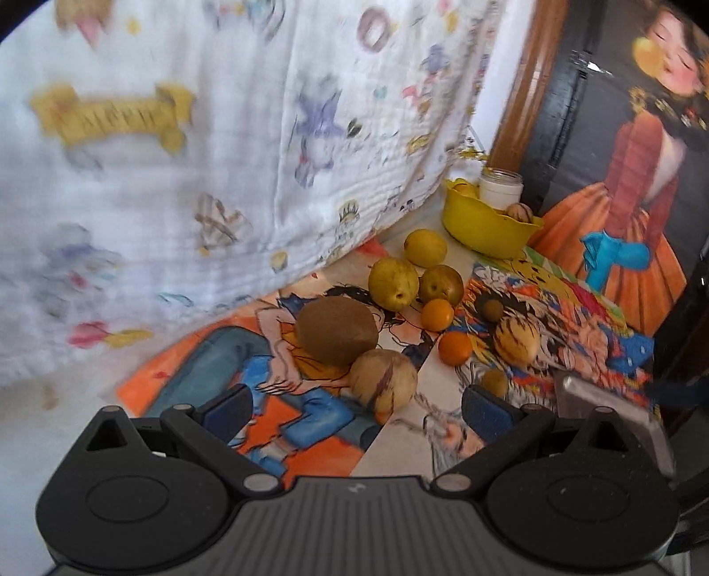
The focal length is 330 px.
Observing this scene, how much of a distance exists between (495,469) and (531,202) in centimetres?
96.1

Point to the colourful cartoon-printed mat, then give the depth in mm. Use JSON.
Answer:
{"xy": [576, 310], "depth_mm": 458}

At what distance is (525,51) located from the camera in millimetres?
487

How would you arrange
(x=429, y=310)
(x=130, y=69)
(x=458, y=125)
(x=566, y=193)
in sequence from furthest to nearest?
(x=566, y=193), (x=458, y=125), (x=429, y=310), (x=130, y=69)

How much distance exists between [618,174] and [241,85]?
100.0 cm

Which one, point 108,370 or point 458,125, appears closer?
point 108,370

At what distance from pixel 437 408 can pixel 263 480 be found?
211 mm

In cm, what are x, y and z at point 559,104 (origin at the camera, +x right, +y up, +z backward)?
(56.3, 56.6, -65.9)

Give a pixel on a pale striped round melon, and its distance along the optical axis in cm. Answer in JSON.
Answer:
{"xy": [384, 382], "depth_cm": 21.4}

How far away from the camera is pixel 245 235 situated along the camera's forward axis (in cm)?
17.8

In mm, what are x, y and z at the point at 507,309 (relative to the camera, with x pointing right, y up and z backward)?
(213, -3, -434)

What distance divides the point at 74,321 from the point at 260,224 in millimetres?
118

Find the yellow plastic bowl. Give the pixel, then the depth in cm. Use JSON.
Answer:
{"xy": [482, 226], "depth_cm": 52.9}

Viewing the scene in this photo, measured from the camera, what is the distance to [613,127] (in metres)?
0.605

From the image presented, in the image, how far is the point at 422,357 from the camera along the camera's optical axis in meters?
0.297

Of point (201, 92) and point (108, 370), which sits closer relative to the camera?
point (201, 92)

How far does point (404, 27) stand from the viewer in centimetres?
17.9

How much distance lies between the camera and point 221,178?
0.471 feet

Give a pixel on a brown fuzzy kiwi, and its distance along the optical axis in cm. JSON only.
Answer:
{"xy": [336, 330], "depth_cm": 23.8}

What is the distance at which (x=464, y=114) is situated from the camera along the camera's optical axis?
445mm

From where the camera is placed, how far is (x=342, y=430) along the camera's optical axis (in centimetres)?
20.5
